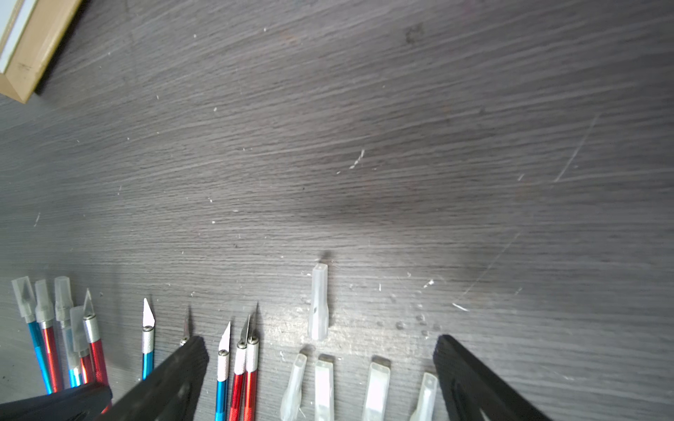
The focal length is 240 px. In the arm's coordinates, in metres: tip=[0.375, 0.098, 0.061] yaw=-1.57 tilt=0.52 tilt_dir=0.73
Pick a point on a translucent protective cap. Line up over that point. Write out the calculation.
Translucent protective cap: at (319, 314)
Spot straight below the gripper: (357, 296)
Offset right in the image ≈ -0.020 m
Offset up in the image ≈ -0.010 m
Image right, in the arm's axes = (cos(yaw), sin(yaw)) = (cos(-1.57), sin(-1.57)) = (0.001, -1.000)
Image up, in the arm's axes = (-sin(yaw), cos(yaw)) = (1.000, 0.001)
Move = offset right * image right + offset up * image up = -0.020 * (0.001, -1.000) + (-0.010) * (1.000, 0.001) = (-0.010, 0.020) m
New position = tip + move = (0.375, 0.098) + (-0.010, 0.020) = (0.365, 0.118) m
Length of the move = sqrt((-0.010)^2 + 0.020^2) = 0.022 m
Already lined up (within 0.02 m)? 0.022 >= 0.02, so no
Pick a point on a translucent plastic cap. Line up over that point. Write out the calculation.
Translucent plastic cap: at (80, 345)
Spot straight below the gripper: (357, 296)
Offset right in the image ≈ -0.270 m
Offset up in the image ≈ -0.084 m
Image right, in the arm's axes = (cos(yaw), sin(yaw)) = (cos(-1.57), sin(-1.57)) = (0.001, -1.000)
Image up, in the arm's axes = (-sin(yaw), cos(yaw)) = (1.000, 0.001)
Move = offset right * image right + offset up * image up = -0.270 * (0.001, -1.000) + (-0.084) * (1.000, 0.001) = (-0.084, 0.270) m
New position = tip + move = (0.375, 0.098) + (-0.084, 0.270) = (0.291, 0.368) m
Length of the move = sqrt((-0.084)^2 + 0.270^2) = 0.283 m
Already lined up (within 0.02 m)? 0.283 >= 0.02, so no
